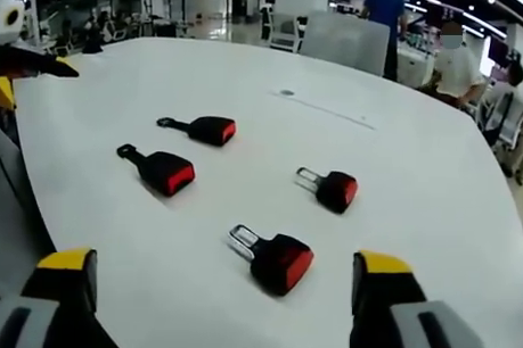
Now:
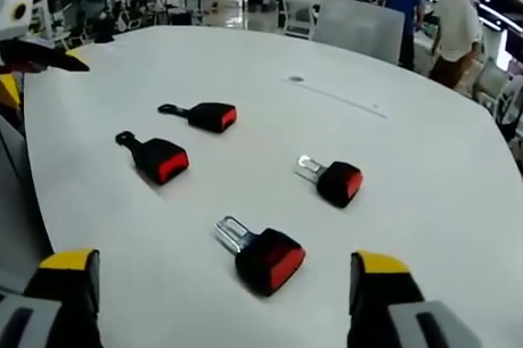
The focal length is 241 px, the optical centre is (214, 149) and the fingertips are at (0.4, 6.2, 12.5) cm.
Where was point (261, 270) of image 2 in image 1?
[276, 271]
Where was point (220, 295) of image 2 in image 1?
[235, 297]
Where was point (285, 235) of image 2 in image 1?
[295, 240]
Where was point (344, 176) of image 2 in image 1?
[342, 185]
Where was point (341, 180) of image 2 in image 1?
[339, 188]
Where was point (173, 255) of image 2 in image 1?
[188, 263]
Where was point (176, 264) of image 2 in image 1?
[192, 271]
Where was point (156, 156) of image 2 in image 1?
[165, 169]
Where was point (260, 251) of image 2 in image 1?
[274, 255]
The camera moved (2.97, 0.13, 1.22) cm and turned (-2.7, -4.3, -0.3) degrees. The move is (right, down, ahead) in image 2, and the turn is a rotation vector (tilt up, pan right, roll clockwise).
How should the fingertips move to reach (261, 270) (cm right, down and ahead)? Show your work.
Match in image 1: (276, 271)
Lens distortion: too large to triangulate
Depth by eye: about 17.4 cm
Right of the camera: about 3.7 cm
Down from the camera: about 9.7 cm
From the fingertips = (right, down, depth) - fingertips = (3.7, 9.7, 17.4) - (0.4, 6.2, 12.5) = (3.3, 3.5, 4.9) cm
If I closed now, would that point be between the fingertips? no
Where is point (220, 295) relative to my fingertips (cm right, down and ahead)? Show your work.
Match in image 1: (235, 297)
Lens distortion: too large to triangulate
Depth by eye: about 18.0 cm
Right of the camera: about 0.5 cm
Down from the camera: about 12.5 cm
From the fingertips = (right, down, depth) - fingertips = (0.5, 12.5, 18.0) - (0.4, 6.2, 12.5) = (0.1, 6.3, 5.5) cm
If I closed now, would that point be between the fingertips? no
